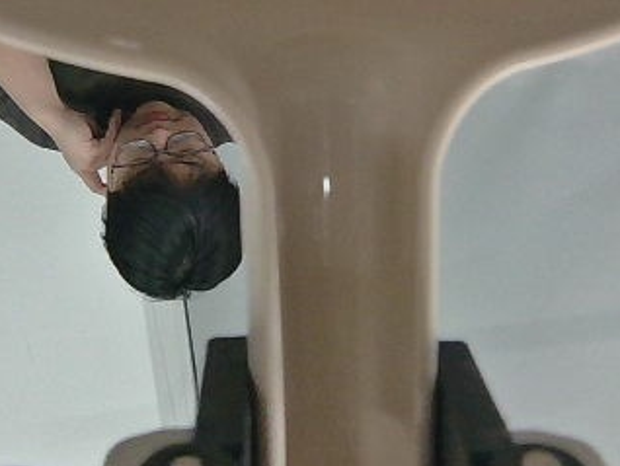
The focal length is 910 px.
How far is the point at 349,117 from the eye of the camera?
0.460 ft

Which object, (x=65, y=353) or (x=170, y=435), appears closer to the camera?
(x=170, y=435)

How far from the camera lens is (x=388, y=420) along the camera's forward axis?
142 mm

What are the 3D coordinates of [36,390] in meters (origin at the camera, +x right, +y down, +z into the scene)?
(-0.522, 0.300, 1.750)

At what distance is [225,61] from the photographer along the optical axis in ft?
0.47

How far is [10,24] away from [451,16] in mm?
73

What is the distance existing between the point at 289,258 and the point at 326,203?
10mm

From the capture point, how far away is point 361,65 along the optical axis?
14.2cm

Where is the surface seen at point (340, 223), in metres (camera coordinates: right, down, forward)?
(0.005, -0.002, 0.139)

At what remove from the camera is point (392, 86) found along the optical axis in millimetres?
142

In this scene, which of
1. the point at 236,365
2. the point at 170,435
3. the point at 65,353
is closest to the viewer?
the point at 170,435

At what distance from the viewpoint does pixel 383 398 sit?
14.1 centimetres

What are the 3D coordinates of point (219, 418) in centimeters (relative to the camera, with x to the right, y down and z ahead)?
(-1.2, 2.5, 12.4)

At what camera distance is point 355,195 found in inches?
5.49

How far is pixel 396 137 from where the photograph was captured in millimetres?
140

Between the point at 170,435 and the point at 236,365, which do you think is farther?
the point at 236,365

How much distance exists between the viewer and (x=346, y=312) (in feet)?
0.46

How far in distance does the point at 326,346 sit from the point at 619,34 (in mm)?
67

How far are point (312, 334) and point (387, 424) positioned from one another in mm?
18

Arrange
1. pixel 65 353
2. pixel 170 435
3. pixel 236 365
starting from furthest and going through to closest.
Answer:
1. pixel 65 353
2. pixel 236 365
3. pixel 170 435

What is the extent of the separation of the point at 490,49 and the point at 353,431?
0.06 meters

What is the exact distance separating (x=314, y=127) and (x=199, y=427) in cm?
4.8
